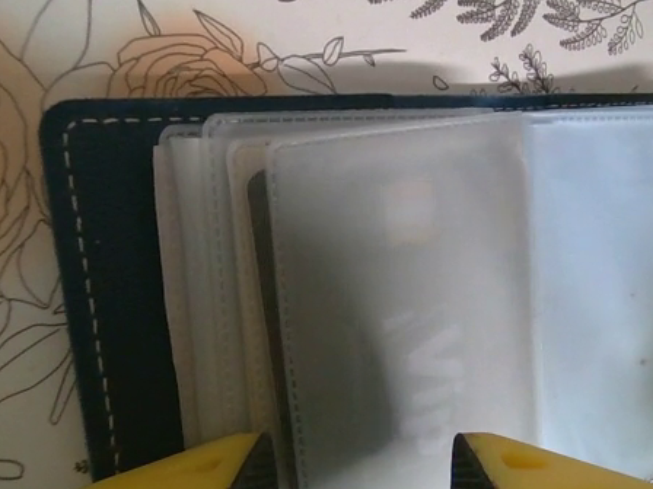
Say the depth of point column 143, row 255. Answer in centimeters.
9.0 centimeters
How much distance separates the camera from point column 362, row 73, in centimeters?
10.9 centimeters
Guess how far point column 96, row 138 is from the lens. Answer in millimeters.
86 millimeters
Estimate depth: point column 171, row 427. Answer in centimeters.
9.2 centimeters
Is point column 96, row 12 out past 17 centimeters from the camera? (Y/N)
N
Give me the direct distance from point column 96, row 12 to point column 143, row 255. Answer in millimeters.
37 millimeters
